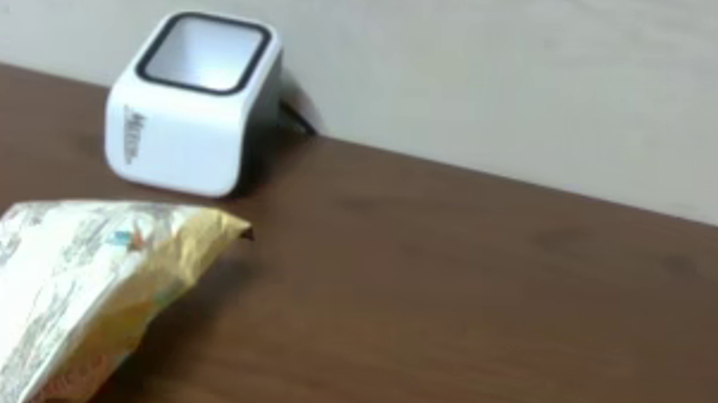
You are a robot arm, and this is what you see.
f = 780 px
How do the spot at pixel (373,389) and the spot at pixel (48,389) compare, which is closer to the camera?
The spot at pixel (48,389)
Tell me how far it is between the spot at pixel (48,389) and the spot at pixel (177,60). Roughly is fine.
31 centimeters
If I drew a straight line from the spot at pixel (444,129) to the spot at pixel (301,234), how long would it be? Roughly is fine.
18 centimeters
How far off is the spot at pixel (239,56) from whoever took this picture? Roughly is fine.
55 centimeters
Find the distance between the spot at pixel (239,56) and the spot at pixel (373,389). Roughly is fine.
28 centimeters
